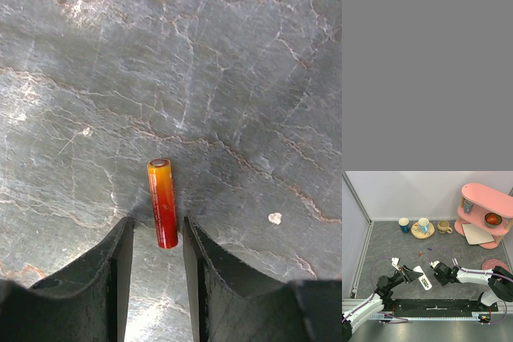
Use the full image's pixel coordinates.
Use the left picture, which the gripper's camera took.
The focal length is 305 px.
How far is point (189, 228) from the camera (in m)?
0.127
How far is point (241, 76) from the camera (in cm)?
12.2
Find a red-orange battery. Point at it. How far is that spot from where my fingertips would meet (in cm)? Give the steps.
Where the fingertips would meet: at (156, 224), depth: about 14.9 cm
Red-orange battery: at (162, 203), depth: about 14.0 cm
Forward = object depth - fingertip depth = 14.0 - 14.9 = -0.9 cm
Right of the fingertips: about 0.3 cm
Down from the fingertips: about -1.0 cm
Total distance = sqrt(forward^2 + right^2 + down^2) = sqrt((-0.9)^2 + 0.3^2 + (-1.0)^2) = 1.4 cm
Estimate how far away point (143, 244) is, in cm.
15.8
